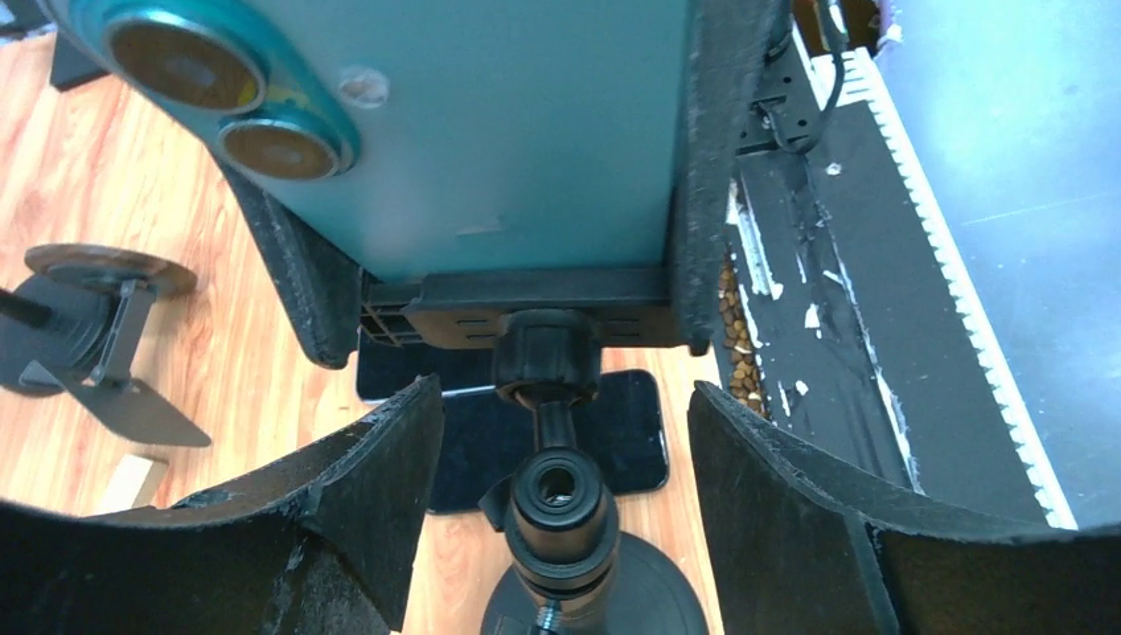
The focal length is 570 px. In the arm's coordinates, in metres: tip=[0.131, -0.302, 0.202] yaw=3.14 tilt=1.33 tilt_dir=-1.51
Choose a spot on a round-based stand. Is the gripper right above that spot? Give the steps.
Round-based stand: pixel (652, 601)
Going straight down, the gripper lands at: (565, 390)
Error right in the picture: about 0.003 m
Error up in the picture: about -0.053 m
Picture right, in the arm's axes = (cos(yaw), sin(yaw)) = (cos(3.14), sin(3.14)) = (-1.000, 0.002)
Picture up, in the arm's axes = (-sin(yaw), cos(yaw)) = (-0.002, -1.000)
Move = error right * picture right + error up * picture up = 0.003 * (-1.000, 0.002) + (-0.053) * (-0.002, -1.000) = (-0.003, 0.053) m
Target = tip + move = (0.131, -0.302) + (-0.003, 0.053) = (0.128, -0.249) m
Length of the move = sqrt((-0.003)^2 + 0.053^2) = 0.053 m
Lined up (within 0.02 m)? 0.053 >= 0.02, so no
